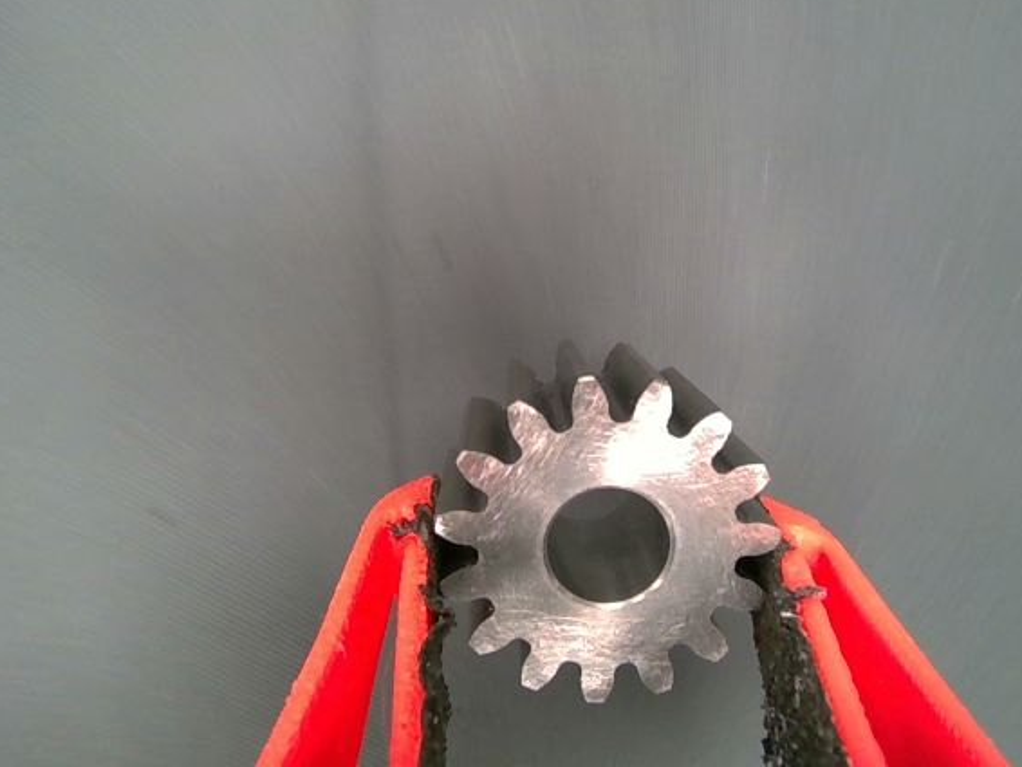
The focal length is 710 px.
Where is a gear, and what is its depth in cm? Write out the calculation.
Pixel: (632, 455)
Edge pixels: (582, 378), (627, 663)
Span in the image = sqrt((627 - 582)**2 + (663 - 378)**2) = 289 px
True span ~ 3.5 cm
Distance = focal length * true span / span in the image = 710 * 3.5 / 289 = 8.6 cm
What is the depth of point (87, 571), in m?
0.135
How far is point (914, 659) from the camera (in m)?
0.067
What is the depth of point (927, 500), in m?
0.157
